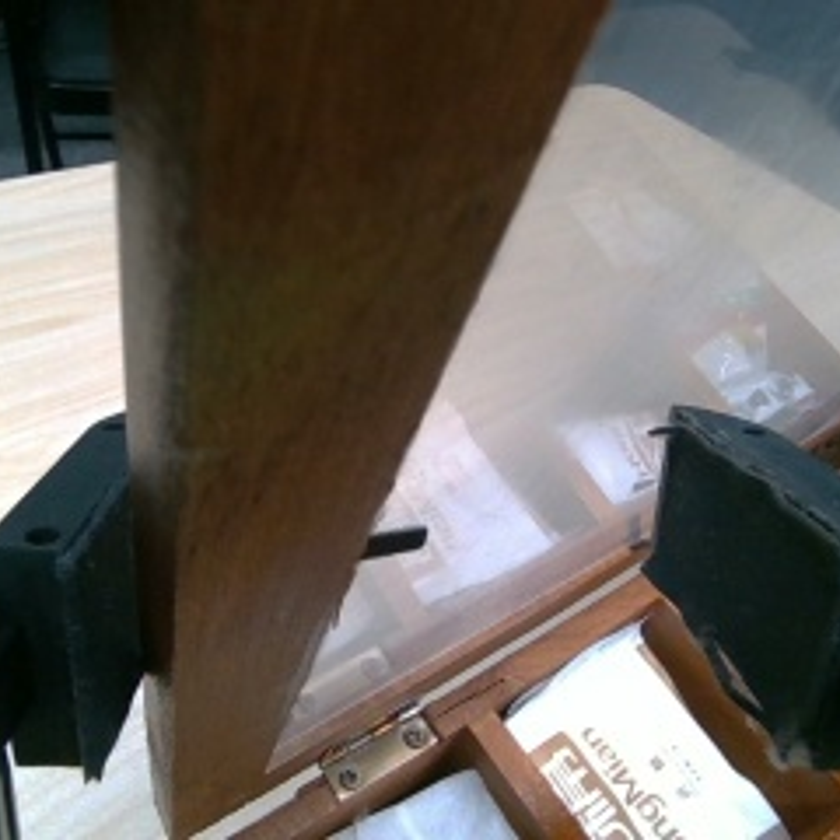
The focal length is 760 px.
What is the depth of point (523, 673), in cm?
17.0
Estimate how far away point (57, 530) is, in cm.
7.0
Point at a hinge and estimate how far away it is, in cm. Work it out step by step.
Location: (358, 761)
Endpoints: (330, 779), (424, 725)
Size in the image = √((424 − 330)² + (779 − 725)²) = 108 px
Actual size ≈ 2.2 cm
Depth = focal length × actual size ÷ size in the image = 760 × 2.2 ÷ 108 = 15.5 cm
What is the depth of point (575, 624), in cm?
18.0
